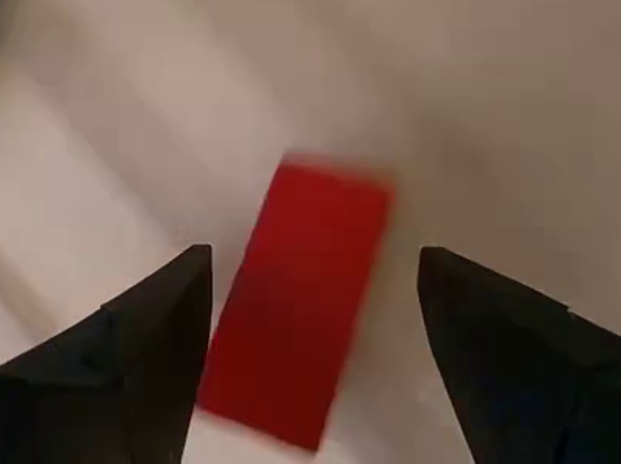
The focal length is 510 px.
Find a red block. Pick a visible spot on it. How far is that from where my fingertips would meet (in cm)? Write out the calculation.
Where the fingertips would meet: at (320, 276), depth ≈ 11.0 cm
Red block: at (280, 344), depth ≈ 11.2 cm
Ahead = object depth - fingertip depth = 11.2 - 11.0 = 0.2 cm
Right of the fingertips ≈ -0.8 cm
Down from the fingertips ≈ 1.6 cm
Straight-line distance = √(ahead² + right² + down²) = √(0.2² + (-0.8)² + 1.6²) = 1.8 cm
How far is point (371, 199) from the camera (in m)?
0.123
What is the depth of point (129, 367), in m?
0.061
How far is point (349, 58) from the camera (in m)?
0.134
